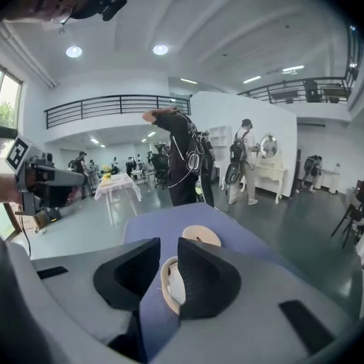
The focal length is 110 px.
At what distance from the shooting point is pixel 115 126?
3.079 metres

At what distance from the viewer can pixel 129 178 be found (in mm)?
1681

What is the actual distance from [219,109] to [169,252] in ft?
12.867

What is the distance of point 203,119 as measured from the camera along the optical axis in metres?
3.640

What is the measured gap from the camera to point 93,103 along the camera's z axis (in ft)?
8.223

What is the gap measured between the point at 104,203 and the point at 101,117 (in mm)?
2928

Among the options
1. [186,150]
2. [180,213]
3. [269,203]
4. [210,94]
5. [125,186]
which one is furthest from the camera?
[210,94]

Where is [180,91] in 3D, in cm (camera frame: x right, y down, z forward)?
(4.9, -449.8, 445.6)

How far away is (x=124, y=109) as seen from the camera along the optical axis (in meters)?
3.130

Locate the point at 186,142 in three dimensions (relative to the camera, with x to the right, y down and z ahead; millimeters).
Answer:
(42, -385, 1020)

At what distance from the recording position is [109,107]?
283.2 cm

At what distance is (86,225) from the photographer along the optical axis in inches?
63.88

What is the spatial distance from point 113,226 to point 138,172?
2579mm

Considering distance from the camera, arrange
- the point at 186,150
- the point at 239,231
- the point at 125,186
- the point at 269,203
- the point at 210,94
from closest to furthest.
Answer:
the point at 239,231, the point at 186,150, the point at 125,186, the point at 269,203, the point at 210,94

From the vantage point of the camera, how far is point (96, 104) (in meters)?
2.570

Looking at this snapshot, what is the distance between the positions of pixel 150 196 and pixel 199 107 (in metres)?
3.712

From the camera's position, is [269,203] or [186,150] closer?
[186,150]

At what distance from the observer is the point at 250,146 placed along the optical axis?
1810 mm

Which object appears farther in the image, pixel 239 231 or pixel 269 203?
pixel 269 203

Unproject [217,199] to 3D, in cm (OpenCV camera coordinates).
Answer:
(87.0, 41.6, 254.2)

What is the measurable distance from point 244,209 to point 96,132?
5164 millimetres

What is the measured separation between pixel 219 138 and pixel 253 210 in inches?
94.92

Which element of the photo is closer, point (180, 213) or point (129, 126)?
point (180, 213)
